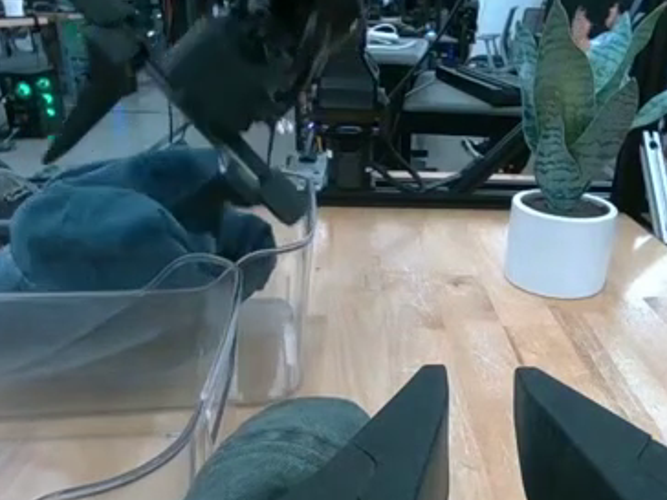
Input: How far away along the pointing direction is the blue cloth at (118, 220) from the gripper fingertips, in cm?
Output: 21.9 centimeters
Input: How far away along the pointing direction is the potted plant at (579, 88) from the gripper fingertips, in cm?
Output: 39.7 centimeters
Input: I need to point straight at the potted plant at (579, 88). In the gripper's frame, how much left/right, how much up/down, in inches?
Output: 4.6 inches to the right, then 1.5 inches up
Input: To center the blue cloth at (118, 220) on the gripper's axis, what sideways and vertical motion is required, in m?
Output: 0.176 meters to the left, then 0.025 meters down
